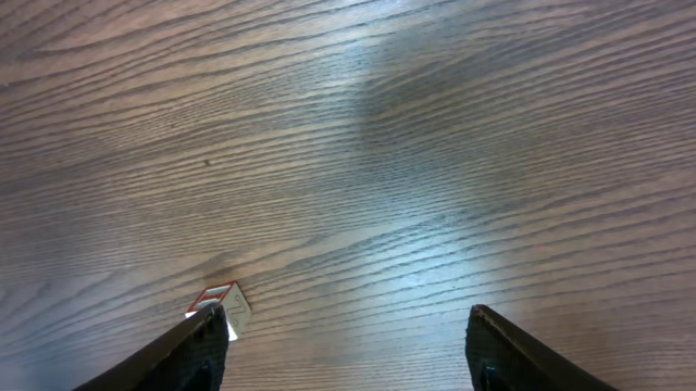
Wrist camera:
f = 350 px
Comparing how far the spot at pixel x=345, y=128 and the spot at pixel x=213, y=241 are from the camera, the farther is the spot at pixel x=213, y=241.
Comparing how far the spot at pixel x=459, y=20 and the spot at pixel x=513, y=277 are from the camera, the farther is the spot at pixel x=513, y=277.
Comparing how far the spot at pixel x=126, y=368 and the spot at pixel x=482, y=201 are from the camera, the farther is the spot at pixel x=482, y=201.
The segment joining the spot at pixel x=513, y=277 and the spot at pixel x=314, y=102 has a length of 17.1 centimeters.
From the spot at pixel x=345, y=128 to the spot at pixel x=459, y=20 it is 8.3 centimeters.
